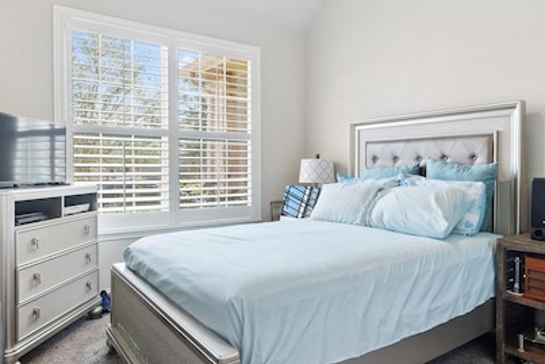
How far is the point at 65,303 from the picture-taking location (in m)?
2.78

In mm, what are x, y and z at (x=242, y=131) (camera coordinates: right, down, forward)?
(-290, -519, 4227)

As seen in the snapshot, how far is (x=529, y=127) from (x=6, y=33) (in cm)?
374

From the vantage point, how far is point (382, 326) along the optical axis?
66.3 inches

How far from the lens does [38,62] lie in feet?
10.7

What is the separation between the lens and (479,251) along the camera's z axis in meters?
2.14

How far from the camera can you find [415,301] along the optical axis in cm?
182

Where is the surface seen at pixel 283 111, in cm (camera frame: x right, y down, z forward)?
(14, -78, 444)

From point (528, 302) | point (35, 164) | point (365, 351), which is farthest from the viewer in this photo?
point (35, 164)

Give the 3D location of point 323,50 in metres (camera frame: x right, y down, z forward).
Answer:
(0.57, -1.42, 4.31)

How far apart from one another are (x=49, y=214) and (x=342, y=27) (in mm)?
3068

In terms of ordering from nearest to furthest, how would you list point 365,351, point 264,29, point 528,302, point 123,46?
point 365,351 → point 528,302 → point 123,46 → point 264,29

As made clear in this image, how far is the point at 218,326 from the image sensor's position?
1428 millimetres

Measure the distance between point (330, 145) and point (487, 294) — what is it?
7.84ft

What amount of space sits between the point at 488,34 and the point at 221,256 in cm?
241

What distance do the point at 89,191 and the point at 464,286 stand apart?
2557 mm

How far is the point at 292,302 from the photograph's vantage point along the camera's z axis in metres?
1.46

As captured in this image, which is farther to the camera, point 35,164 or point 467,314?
point 35,164

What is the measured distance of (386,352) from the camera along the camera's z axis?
178 cm

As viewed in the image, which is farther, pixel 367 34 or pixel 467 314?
pixel 367 34

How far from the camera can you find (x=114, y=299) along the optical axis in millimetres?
2451

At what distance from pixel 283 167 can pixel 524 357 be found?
2.93 meters

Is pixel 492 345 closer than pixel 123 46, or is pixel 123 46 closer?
pixel 492 345
